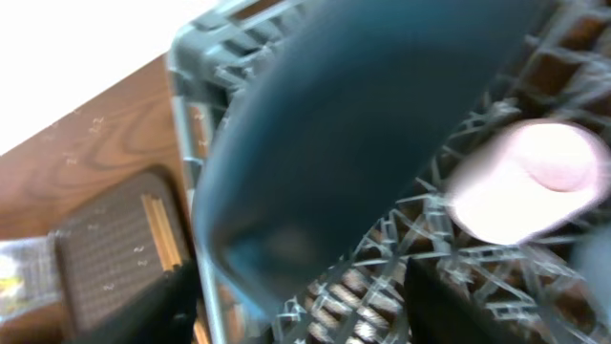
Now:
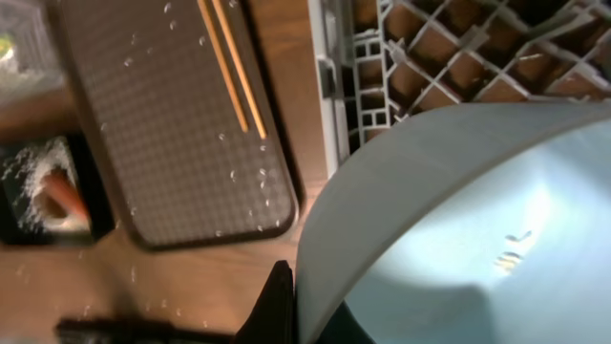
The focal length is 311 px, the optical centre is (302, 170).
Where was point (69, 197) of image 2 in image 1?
out of view
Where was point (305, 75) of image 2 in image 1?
hidden
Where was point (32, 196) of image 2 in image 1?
out of view
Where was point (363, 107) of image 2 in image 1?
out of view
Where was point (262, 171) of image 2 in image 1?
out of view
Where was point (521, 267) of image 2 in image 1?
out of view
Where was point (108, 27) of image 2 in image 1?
[95, 258]
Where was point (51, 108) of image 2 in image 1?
[46, 317]
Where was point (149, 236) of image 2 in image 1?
out of view
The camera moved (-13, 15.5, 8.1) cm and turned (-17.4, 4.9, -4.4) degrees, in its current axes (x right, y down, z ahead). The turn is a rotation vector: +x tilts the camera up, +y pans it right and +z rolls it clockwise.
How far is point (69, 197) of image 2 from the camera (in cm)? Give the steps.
Match in image 1: out of view, so can't triangulate
Depth ≈ 48.8 cm
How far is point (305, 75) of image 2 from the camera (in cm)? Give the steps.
Match in image 1: hidden, so can't triangulate
Depth ≈ 34.2 cm
